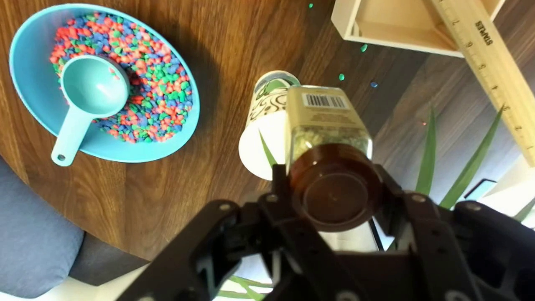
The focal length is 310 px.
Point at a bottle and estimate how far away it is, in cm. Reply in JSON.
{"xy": [335, 181], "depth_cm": 13.8}
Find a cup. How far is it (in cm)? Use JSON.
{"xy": [266, 116], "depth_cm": 27.5}
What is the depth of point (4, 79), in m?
0.363
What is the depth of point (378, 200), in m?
0.143
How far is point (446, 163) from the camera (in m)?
0.487
